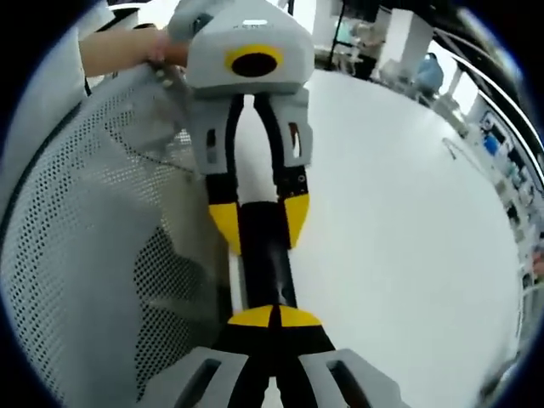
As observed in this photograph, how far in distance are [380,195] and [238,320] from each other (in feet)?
0.70

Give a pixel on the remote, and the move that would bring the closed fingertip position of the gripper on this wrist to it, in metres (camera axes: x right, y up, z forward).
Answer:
(263, 255), offset (-0.019, 0.024, 0.018)

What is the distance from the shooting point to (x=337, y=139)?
9.91 inches

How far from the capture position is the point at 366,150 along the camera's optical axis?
0.808ft

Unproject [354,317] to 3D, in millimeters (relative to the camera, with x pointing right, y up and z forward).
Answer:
(72, -89, 130)

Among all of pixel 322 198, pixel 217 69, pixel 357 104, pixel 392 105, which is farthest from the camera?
pixel 392 105

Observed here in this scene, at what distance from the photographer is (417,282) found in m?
0.14

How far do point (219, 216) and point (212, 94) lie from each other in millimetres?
92

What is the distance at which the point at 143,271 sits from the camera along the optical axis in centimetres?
13.4

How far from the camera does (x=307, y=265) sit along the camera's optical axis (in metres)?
0.15

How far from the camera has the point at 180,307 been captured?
0.471ft

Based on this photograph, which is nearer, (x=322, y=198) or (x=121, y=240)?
(x=121, y=240)

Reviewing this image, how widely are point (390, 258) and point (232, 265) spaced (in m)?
0.16

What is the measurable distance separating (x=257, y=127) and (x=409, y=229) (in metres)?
0.26

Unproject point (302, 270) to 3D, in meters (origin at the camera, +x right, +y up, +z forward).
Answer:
(0.026, -0.047, 0.152)

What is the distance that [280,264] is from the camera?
143 millimetres

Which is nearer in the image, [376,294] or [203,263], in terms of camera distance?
[376,294]

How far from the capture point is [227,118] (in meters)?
0.11
